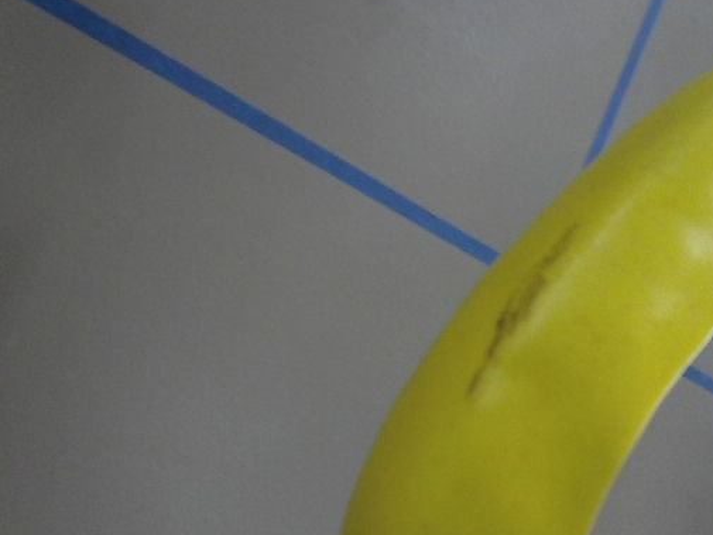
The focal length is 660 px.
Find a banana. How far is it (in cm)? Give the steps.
Location: (506, 441)
Edge pixels: (503, 255), (680, 374)
Size in pixels = sqrt((680 - 503)**2 + (374 - 255)**2) = 213 px
Real size ~ 3.8 cm
Depth = focal length * real size / size in pixels = 660 * 3.8 / 213 = 11.8 cm
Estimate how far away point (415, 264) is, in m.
0.372
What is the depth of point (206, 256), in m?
0.317
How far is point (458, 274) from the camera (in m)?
0.386
